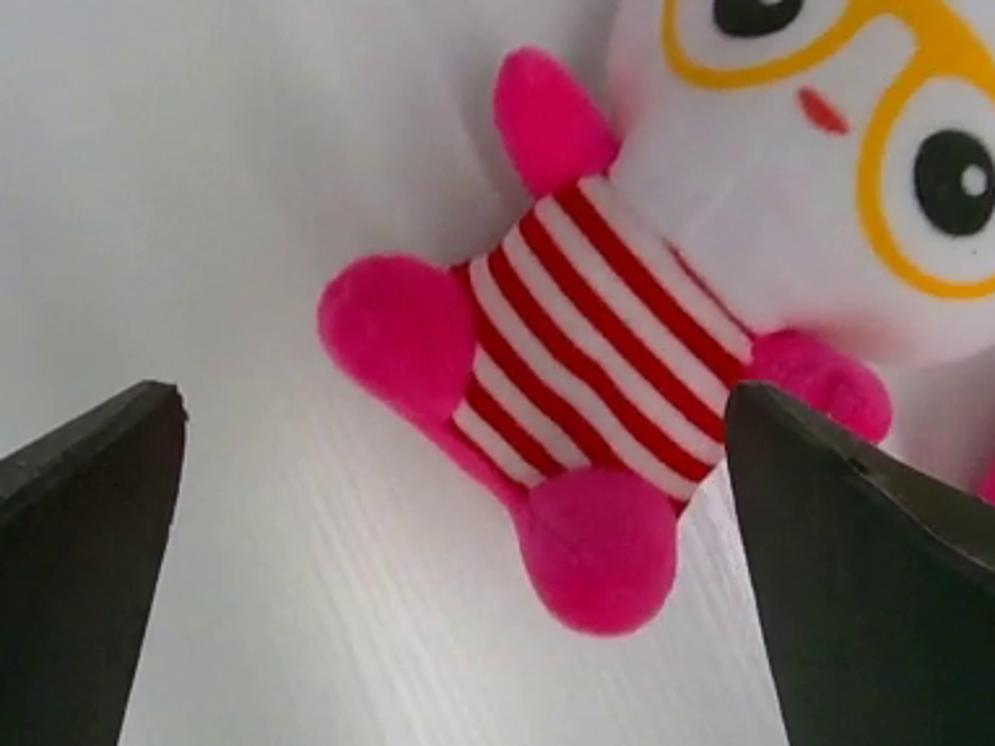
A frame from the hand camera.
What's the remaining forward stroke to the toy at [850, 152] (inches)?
3.7 inches
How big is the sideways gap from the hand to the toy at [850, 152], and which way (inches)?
3.6 inches right
